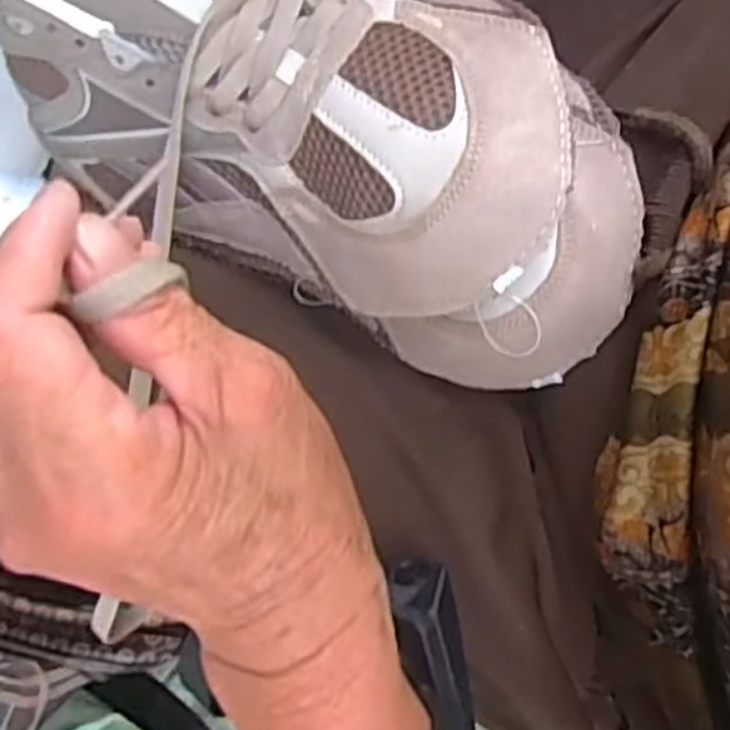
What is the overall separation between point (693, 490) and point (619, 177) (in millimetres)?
103

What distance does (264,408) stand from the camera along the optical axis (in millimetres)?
207

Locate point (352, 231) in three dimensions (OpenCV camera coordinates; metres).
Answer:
(-0.004, -0.045, 0.280)

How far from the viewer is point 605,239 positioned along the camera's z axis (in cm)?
28.0

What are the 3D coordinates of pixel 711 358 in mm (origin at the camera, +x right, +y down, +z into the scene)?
(103, -3, 259)

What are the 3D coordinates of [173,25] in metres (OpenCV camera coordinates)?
(-0.067, -0.118, 0.287)

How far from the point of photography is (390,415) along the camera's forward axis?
33.1 cm

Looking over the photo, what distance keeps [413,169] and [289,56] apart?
0.064 meters

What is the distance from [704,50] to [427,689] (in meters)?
0.239

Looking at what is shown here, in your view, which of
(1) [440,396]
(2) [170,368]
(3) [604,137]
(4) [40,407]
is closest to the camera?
(4) [40,407]

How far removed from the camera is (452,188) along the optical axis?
0.248 metres

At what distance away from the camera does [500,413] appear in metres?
0.332

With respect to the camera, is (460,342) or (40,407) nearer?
(40,407)

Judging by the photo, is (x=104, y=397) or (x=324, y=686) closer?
(x=104, y=397)

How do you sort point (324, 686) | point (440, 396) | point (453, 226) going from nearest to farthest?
point (324, 686)
point (453, 226)
point (440, 396)

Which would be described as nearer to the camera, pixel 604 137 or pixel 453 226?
pixel 453 226

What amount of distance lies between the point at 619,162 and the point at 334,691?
184 mm

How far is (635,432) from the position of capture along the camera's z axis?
10.76 inches

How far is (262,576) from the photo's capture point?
0.211m

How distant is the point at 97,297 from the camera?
19.9cm

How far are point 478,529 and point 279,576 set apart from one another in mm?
133

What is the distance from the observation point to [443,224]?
25.3 cm

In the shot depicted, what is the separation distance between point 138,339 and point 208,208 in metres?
0.135
